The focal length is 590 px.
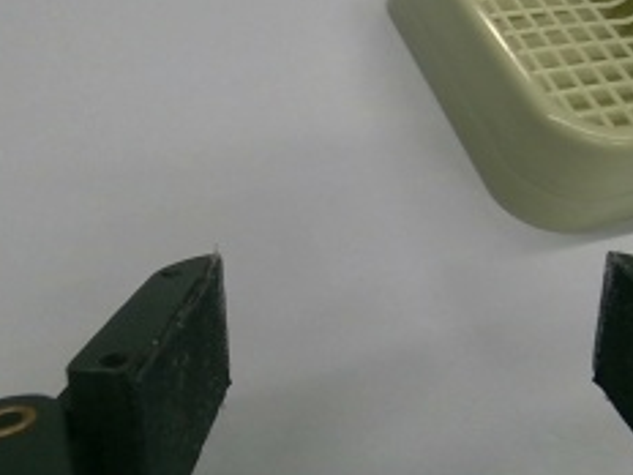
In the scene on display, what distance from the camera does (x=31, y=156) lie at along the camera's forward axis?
0.556ft

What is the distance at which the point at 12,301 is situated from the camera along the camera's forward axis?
5.63 inches

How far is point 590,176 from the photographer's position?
14.9cm

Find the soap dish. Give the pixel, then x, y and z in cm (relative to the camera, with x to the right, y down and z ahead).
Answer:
(593, 66), at (8.6, -5.3, 17.9)

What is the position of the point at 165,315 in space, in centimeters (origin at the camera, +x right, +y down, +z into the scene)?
(-2.0, 1.0, 8.0)

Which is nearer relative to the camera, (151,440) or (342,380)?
(151,440)

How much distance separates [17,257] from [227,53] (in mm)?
94

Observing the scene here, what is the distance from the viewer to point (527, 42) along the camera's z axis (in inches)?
7.43

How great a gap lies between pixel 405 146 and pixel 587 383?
0.085 m

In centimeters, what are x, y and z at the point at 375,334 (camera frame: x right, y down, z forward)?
(1.4, 2.3, 14.2)

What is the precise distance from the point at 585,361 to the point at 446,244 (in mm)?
46

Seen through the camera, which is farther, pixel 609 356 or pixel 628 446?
pixel 628 446

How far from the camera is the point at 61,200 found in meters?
0.161

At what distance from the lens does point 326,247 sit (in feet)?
0.513

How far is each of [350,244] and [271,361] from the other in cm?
3.9

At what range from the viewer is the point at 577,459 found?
0.126 m

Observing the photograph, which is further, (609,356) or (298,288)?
(298,288)

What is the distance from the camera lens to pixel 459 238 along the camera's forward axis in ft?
0.526
